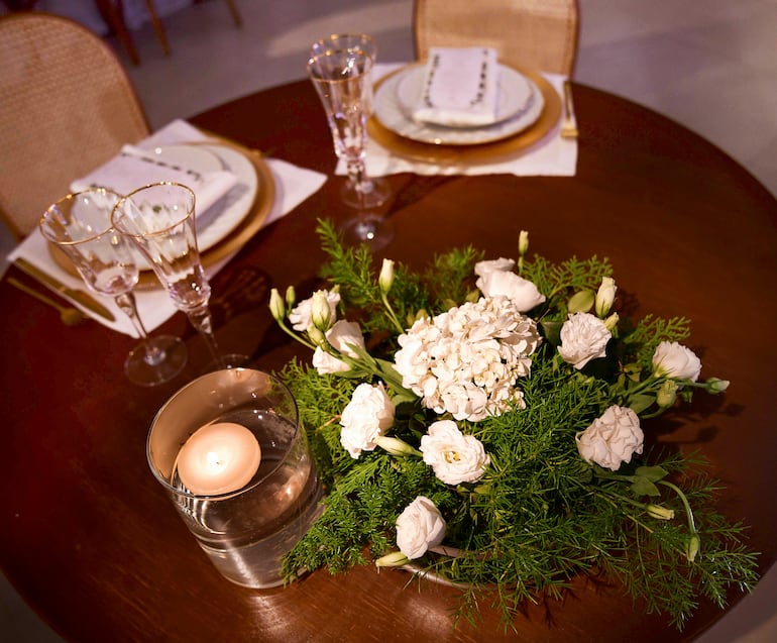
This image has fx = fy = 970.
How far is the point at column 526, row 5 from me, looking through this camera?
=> 1.608 meters
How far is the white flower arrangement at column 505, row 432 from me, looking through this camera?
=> 0.855 meters
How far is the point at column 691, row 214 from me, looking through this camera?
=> 1.174 meters
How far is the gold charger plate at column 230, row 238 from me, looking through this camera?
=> 1.190 meters
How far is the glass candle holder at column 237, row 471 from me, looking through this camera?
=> 0.898 meters
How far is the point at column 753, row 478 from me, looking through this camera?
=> 0.934 meters
